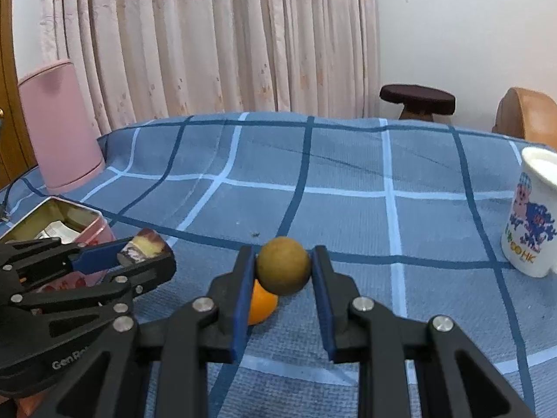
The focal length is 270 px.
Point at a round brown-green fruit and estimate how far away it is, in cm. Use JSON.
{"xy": [282, 267], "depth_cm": 10.8}
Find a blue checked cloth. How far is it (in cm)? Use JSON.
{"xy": [408, 204], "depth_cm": 26.7}
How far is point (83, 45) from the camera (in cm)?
70.9
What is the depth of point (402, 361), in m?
0.051
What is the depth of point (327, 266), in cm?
10.1
